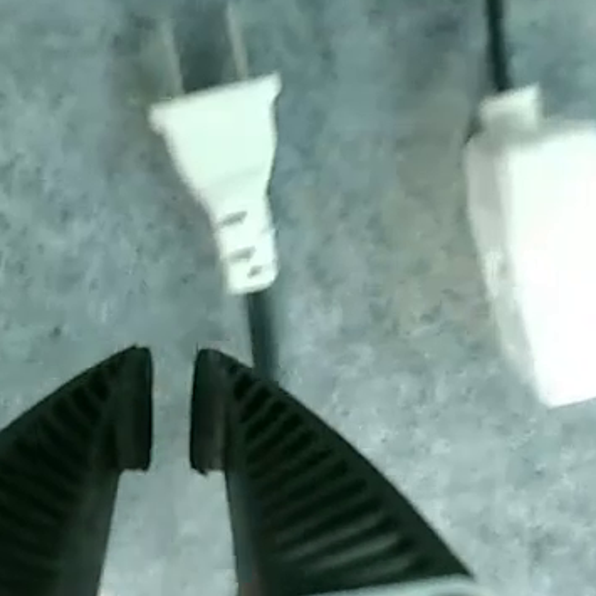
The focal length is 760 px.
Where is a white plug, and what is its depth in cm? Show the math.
Pixel: (546, 203)
Endpoints: (519, 89), (593, 397)
Size in the image = sqrt((593 - 519)^2 + (397 - 89)^2) = 317 px
Physical size ≈ 5.8 cm
Distance from the camera = focal length * physical size / size in the image = 760 * 5.8 / 317 = 13.9 cm
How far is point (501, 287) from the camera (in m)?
0.143
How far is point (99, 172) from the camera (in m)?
0.147
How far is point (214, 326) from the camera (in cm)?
15.8
